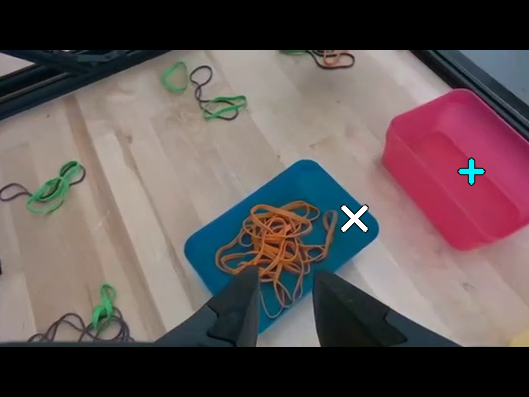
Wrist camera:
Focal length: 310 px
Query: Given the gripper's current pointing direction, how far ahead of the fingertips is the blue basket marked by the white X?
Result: Approx. 0.247 meters.
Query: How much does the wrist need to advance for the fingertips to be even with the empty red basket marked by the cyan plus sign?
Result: Approx. 0.327 meters.
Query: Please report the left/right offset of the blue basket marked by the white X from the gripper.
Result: 0.100 meters right.
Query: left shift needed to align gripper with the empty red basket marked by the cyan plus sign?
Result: No.
